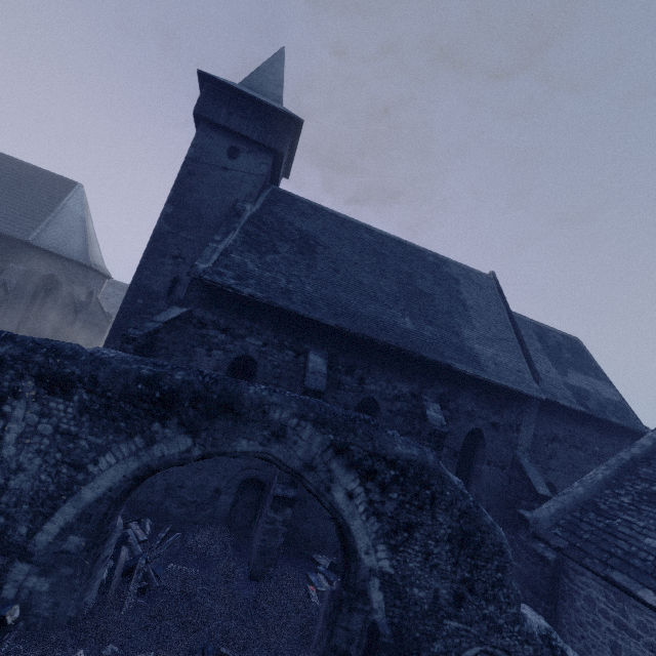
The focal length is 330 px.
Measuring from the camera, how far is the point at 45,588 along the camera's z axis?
533cm

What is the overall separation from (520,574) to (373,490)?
757cm

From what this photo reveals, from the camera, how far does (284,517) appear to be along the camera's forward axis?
870 cm

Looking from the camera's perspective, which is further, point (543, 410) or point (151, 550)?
point (543, 410)

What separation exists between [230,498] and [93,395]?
5.76 m

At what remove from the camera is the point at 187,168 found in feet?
42.2

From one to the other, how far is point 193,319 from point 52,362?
4.45 m

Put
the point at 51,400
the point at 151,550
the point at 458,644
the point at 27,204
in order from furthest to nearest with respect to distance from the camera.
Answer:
the point at 27,204
the point at 151,550
the point at 458,644
the point at 51,400

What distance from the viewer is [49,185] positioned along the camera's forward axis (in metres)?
18.9

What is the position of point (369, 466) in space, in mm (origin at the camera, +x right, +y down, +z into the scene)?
(797, 2666, 6297)

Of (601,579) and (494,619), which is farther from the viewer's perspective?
(601,579)

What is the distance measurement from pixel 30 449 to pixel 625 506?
14698 millimetres

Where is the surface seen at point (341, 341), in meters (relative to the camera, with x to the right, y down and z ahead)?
(0.47, 0.47, 11.09)

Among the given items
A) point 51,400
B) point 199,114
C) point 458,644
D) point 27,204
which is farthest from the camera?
point 27,204

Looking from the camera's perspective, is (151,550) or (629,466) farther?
(629,466)

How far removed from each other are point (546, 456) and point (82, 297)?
24.0 m

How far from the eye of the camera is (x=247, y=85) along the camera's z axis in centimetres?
1462

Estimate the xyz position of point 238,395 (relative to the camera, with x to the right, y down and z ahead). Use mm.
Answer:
(-1669, 1250, 6105)

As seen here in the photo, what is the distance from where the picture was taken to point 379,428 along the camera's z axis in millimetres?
6520

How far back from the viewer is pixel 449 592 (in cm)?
631

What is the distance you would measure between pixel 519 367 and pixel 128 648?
552 inches

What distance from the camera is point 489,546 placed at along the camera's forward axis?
652cm

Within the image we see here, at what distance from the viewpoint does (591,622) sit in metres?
8.23
